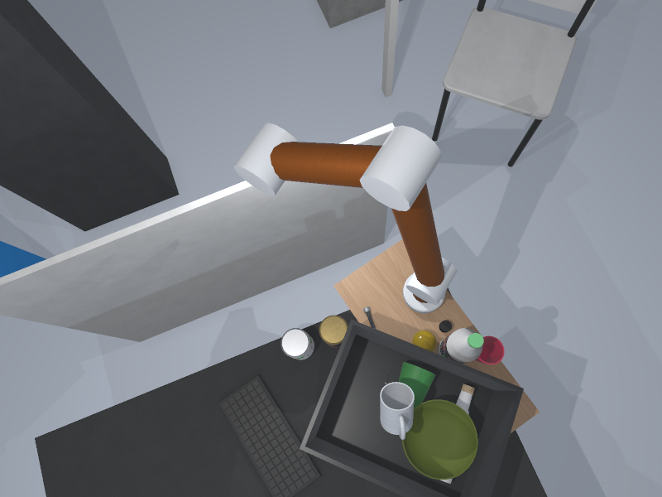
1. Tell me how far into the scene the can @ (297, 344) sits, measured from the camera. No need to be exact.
About 1225 millimeters
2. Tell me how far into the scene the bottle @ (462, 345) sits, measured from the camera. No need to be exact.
About 1074 millimeters
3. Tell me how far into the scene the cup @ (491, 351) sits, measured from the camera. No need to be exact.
About 1268 millimeters
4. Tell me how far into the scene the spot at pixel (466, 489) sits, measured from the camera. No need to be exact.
About 1170 millimeters
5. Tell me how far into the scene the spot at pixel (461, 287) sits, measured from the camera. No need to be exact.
About 2202 millimeters
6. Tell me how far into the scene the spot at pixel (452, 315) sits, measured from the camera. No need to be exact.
About 1323 millimeters
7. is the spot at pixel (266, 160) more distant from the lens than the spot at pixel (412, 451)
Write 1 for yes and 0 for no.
0
